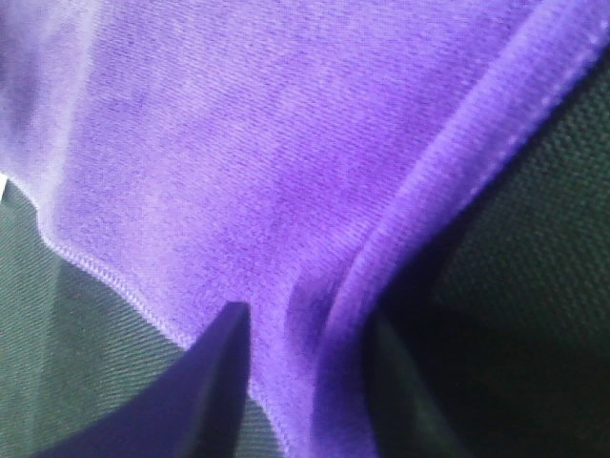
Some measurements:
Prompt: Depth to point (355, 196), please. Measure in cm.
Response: Point (355, 196) sits about 11.8cm away.

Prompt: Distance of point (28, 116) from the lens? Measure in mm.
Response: Maybe 216mm.

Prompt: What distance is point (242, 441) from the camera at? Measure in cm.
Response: I'd say 13.8cm.

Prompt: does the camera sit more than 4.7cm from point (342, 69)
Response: yes

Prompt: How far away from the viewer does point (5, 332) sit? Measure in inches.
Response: About 9.2in from the camera.

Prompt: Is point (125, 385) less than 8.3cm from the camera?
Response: no

